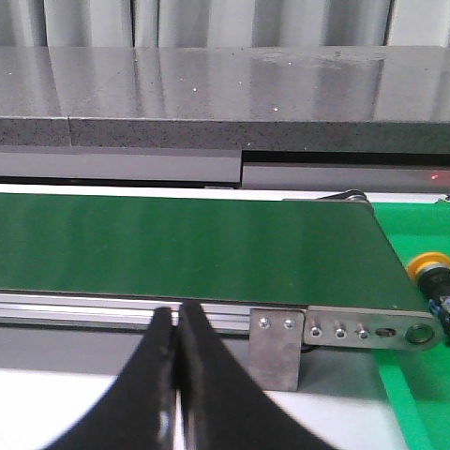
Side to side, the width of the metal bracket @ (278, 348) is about 3.3 cm.
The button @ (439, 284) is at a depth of 36.9 cm.
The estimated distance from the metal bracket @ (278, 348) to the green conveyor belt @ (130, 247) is 13.0 cm.
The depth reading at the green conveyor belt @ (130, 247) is 35.4 cm.
